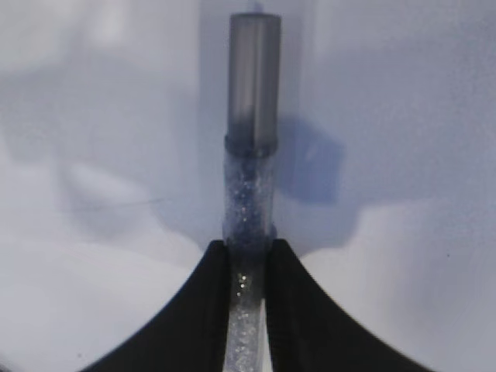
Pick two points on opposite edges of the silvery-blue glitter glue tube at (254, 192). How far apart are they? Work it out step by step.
True size: about 1.4 cm
Endpoints: (225, 191), (273, 193)
Size in the image = sqrt((273 - 225)^2 + (193 - 191)^2) = 48 px
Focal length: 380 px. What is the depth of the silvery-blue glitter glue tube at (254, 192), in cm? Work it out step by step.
Distance = focal length * true size / size in the image = 380 * 1.4 / 48 = 11.1 cm
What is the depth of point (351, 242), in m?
0.121
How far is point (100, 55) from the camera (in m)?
0.102
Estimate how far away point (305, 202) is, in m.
0.115
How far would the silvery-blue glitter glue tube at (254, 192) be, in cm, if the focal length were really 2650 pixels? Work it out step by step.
Distance = focal length * true size / size in the image = 2650 * 1.4 / 48 = 77.3 cm
